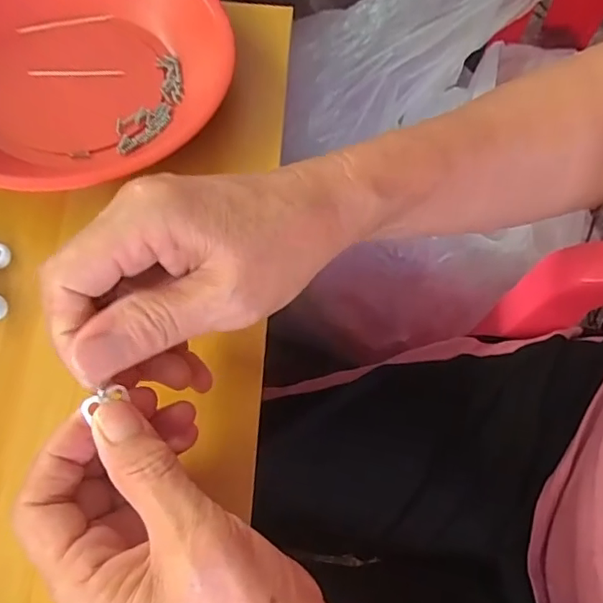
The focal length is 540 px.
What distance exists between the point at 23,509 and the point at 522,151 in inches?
10.76

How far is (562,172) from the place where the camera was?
302 millimetres

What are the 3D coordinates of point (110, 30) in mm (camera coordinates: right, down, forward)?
(-127, -177, 384)

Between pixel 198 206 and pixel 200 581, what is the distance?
130mm

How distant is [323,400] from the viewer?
1.408 ft

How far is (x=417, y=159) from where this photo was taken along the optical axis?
248 millimetres

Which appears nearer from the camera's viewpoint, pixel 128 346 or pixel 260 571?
pixel 260 571

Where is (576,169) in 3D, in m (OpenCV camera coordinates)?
(0.149, -0.070, 0.308)

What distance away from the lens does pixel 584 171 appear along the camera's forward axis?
0.312 meters

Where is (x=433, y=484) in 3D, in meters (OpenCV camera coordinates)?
(0.101, 0.141, 0.403)

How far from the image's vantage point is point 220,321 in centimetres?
20.4

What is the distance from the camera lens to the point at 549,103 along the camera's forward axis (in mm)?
296

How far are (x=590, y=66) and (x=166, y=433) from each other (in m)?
0.286

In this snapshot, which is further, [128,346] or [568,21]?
[568,21]

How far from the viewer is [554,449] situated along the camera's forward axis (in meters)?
0.380

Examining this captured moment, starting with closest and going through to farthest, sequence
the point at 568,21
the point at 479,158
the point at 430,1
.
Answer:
1. the point at 479,158
2. the point at 430,1
3. the point at 568,21

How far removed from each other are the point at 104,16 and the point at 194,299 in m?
0.278

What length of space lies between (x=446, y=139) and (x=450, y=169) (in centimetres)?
1.3

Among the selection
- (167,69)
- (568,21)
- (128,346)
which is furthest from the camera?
(568,21)

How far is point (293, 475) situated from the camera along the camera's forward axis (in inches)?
16.29

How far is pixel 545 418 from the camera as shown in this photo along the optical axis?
0.388m

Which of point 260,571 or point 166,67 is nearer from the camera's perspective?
point 260,571

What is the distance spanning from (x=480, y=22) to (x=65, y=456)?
493mm
